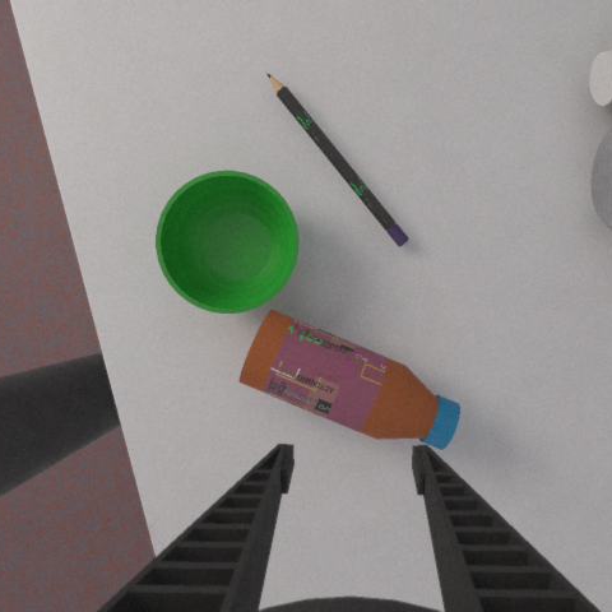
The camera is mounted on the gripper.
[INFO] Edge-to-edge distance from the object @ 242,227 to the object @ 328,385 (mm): 5 mm
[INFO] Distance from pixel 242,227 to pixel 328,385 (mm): 117 mm
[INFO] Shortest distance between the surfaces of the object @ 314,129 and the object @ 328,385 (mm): 69 mm
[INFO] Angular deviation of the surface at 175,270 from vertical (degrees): 18 deg
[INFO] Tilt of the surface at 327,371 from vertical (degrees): 76 deg
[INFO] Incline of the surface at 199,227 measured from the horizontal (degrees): 43 deg
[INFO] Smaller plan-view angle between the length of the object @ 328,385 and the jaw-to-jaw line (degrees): 22 deg
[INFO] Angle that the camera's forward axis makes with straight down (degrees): 5 deg
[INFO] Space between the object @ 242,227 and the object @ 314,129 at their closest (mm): 45 mm
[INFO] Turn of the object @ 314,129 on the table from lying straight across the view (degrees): 51 deg
